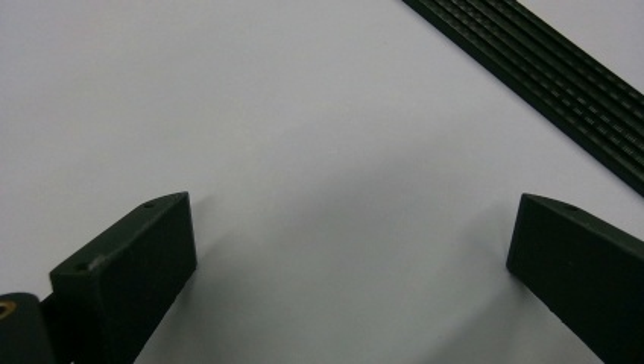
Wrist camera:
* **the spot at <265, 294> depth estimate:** 9.7 cm
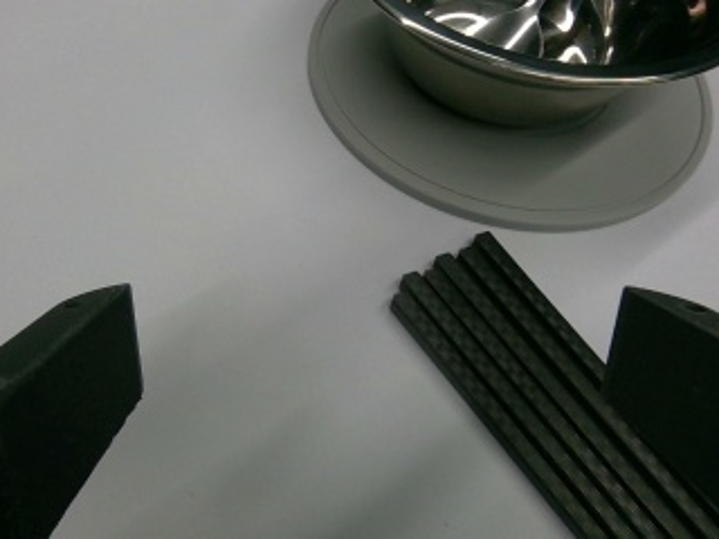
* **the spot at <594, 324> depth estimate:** 15.2 cm
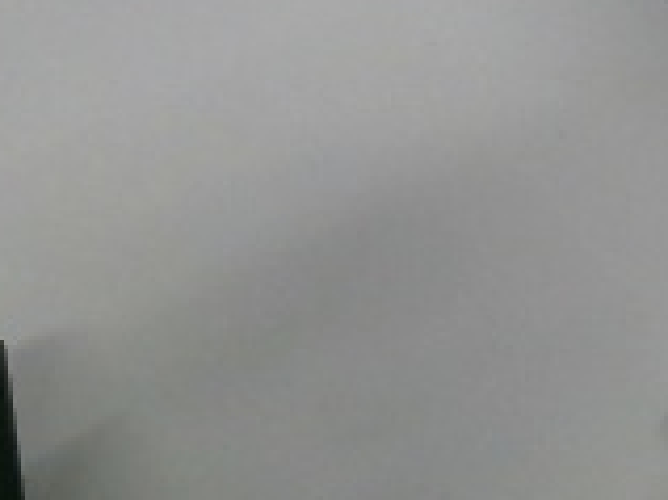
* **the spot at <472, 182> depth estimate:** 11.5 cm
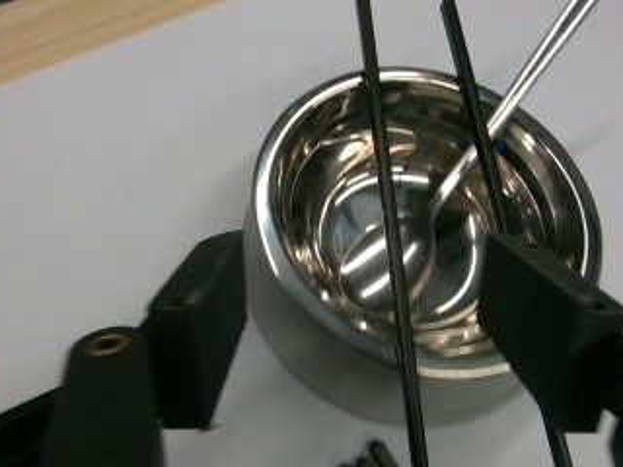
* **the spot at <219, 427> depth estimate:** 16.6 cm
